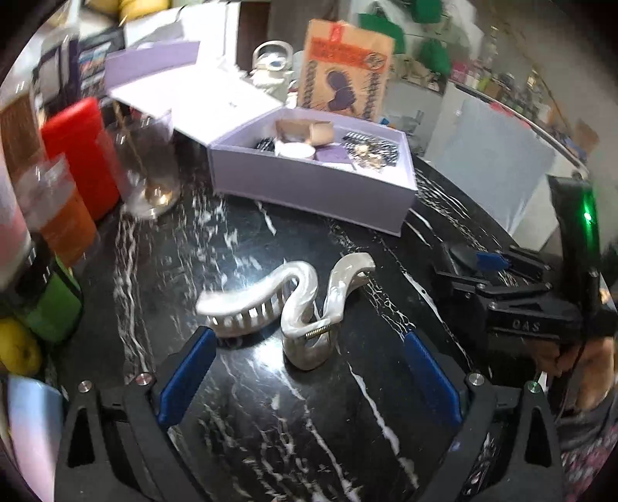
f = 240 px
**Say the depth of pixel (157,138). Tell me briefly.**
Approximately 0.169 m.

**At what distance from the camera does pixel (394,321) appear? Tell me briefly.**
Roughly 0.173 m from the viewpoint.

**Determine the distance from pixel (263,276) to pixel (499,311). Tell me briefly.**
About 0.176 m apart.

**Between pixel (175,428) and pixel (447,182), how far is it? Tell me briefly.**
Around 0.498 m, point to point.

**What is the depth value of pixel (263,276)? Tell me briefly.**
Estimated at 0.190 m.

